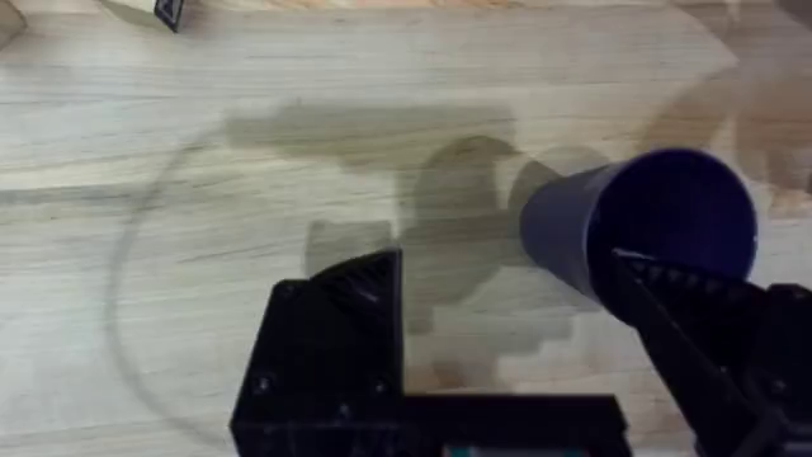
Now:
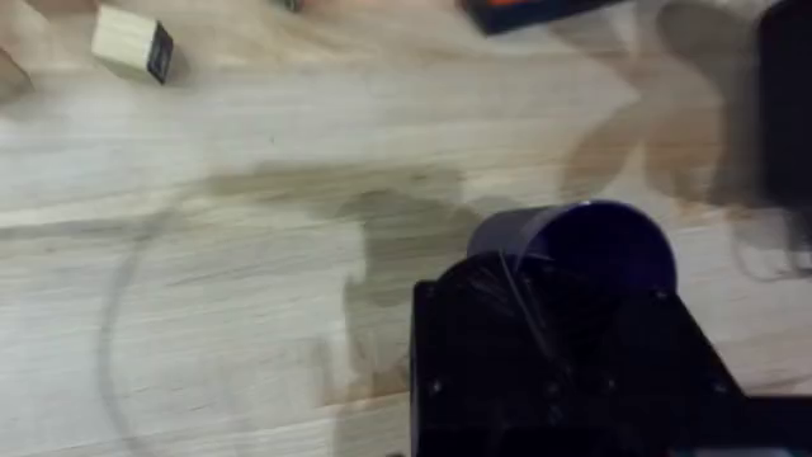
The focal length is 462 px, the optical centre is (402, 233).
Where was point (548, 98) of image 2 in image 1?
[625, 58]
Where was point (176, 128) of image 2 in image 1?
[190, 84]
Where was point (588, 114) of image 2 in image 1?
[671, 80]
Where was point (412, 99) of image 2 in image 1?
[462, 56]
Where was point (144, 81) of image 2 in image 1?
[154, 27]
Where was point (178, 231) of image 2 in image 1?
[191, 202]
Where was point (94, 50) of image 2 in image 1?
out of view
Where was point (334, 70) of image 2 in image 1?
[372, 18]
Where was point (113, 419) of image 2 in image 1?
[123, 401]
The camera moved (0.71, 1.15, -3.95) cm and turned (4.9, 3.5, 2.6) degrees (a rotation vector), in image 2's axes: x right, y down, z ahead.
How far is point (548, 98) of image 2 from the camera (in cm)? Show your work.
In image 1: (625, 58)
Lens distortion: small
Corrected for the turn = (625, 58) rotated by (-4.9, -3.5, -2.6) degrees = (579, 97)
Shift in x = 579 - 548 = 31 px
Pixels from centre = 579 - 402 = 177 px
Depth = (focal length × move right - pixels from centre × move ahead) / shift = (462 × 0.71 - 177 × (-3.95)) / 31 = (328.02 - (-699.15)) / 31 = 1027.17 / 31 = 33.1 cm
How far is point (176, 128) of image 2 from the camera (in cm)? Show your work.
In image 1: (190, 84)
Lens distortion: small
Corrected for the turn = (190, 84) rotated by (-4.9, -3.5, -2.6) degrees = (154, 133)
Shift in x = 154 - 176 = -22 px
Pixels from centre = 154 - 402 = -248 px
Depth = (focal length × move right - pixels from centre × move ahead) / shift = (462 × 0.71 - (-248) × (-3.95)) / (-22) = (328.02 - 979.6) / (-22) = -651.58 / (-22) = 29.6 cm
